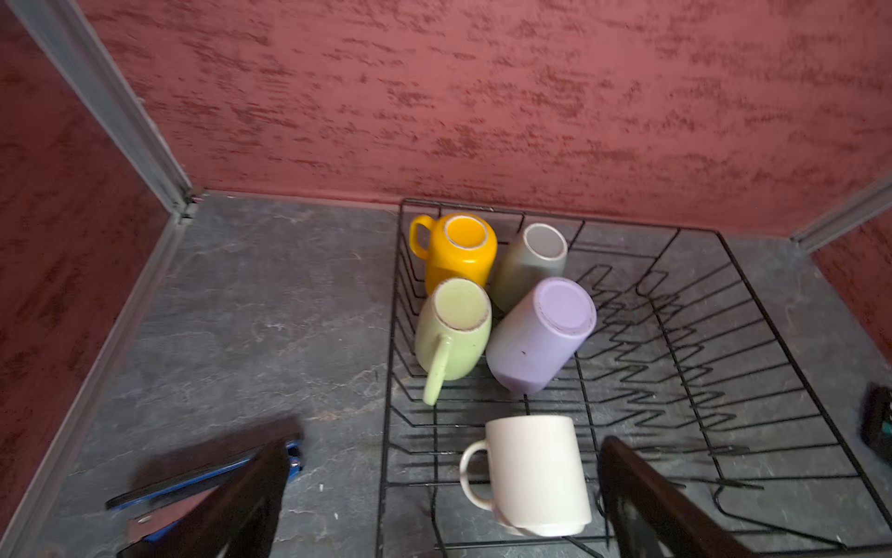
**Question:** If the picture loses rows of pixels from its top, does the lilac tumbler outlast the white mug at column 537, row 477?
(A) no (B) yes
**Answer:** A

**Question:** Is the lilac tumbler in the direction the gripper goes when it moves right in the camera image?
(A) yes (B) no
**Answer:** A

**Question:** After mirroring the image top-to-bottom, which would appear higher, the white mug at column 537, row 477 or the lilac tumbler?
(A) the lilac tumbler (B) the white mug
**Answer:** B

